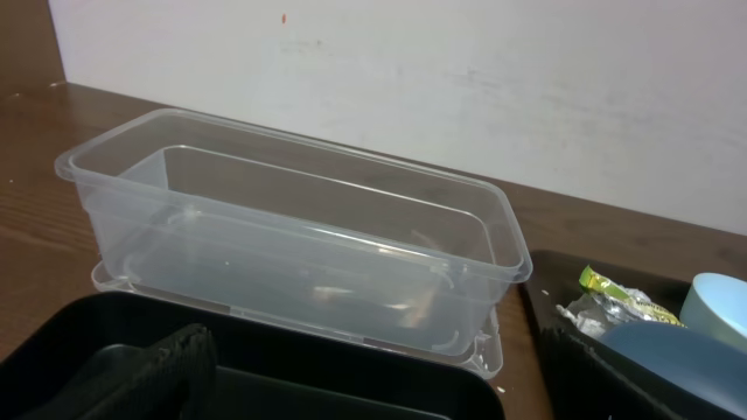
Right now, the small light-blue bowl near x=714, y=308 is 39.0 centimeters from the gripper tips.
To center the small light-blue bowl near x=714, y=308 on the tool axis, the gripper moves 30.2 centimeters to the right and 15.3 centimeters down.
